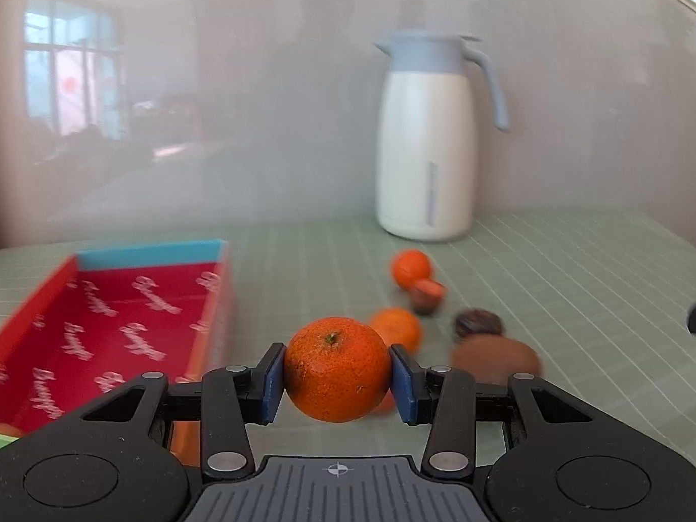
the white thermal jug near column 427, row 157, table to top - 246 mm
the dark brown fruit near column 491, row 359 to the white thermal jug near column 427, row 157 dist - 283 mm
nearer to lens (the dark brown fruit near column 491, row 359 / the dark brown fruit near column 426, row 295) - the dark brown fruit near column 491, row 359
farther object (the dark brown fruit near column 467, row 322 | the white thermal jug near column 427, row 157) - the white thermal jug
